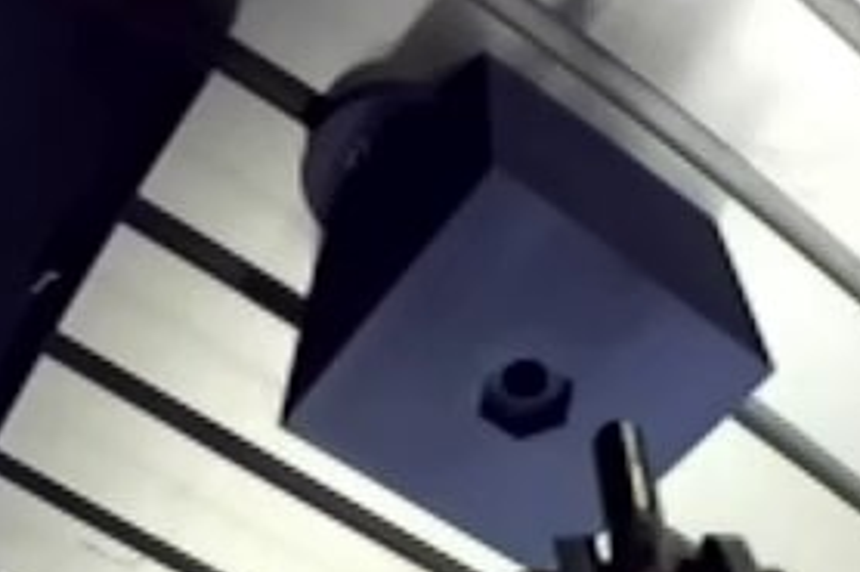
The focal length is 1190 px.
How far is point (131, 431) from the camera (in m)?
0.339
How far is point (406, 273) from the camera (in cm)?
22.7
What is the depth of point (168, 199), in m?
0.294
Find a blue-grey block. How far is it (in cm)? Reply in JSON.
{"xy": [515, 258], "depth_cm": 22.5}
